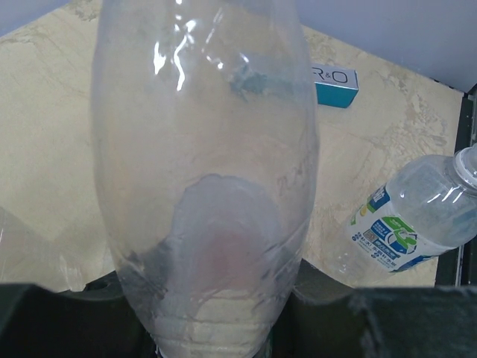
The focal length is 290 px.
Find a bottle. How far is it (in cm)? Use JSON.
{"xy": [419, 216], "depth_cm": 19.9}
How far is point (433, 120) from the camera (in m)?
0.48
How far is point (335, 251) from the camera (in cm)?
33.3
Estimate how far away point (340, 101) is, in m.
0.45
